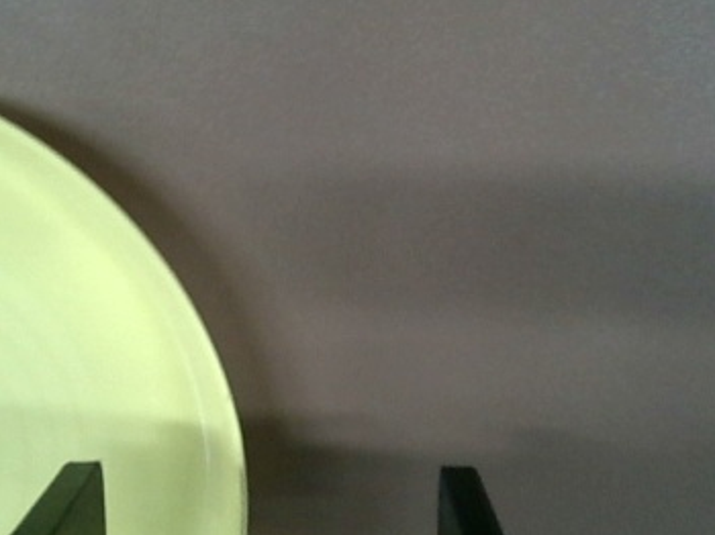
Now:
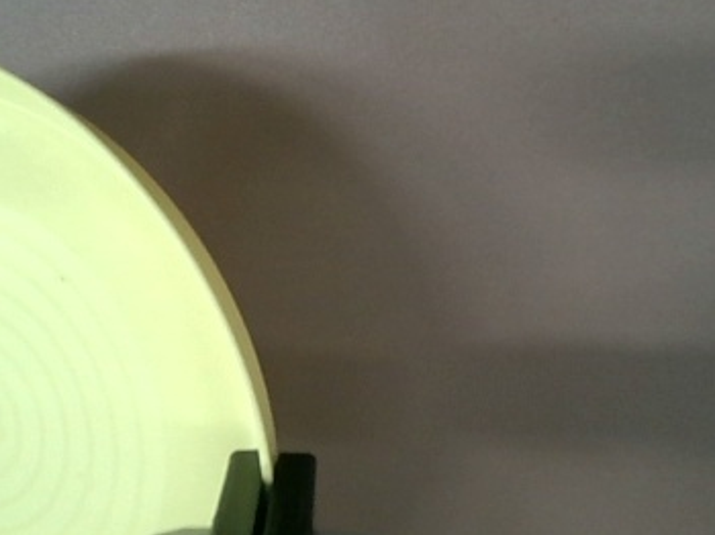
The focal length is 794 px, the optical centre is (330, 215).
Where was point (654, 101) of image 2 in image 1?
[399, 41]
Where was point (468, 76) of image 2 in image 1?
out of view
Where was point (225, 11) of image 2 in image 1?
out of view
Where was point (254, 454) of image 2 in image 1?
on the gripper
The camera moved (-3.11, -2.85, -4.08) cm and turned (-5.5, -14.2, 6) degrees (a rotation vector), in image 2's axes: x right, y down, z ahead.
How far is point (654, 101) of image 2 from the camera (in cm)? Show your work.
Match in image 1: (399, 41)
Lens distortion: small
Corrected for the turn = (399, 41) rotated by (5.5, 14.2, -6) degrees = (586, -70)
Shift in y = -70 − 101 = -171 px
Pixels from centre = -70 − 215 = -285 px
Depth = (focal length × move down − pixels from centre × move ahead) ÷ shift = (794 × (-2.85) − (-285) × (-4.08)) ÷ (-171) = (-2262.9 − 1162.8) ÷ (-171) = -3425.7 ÷ (-171) = 20.0 cm
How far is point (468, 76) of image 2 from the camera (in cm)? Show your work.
Match in image 1: out of view, so can't triangulate
Depth by eye ≈ 21.0 cm
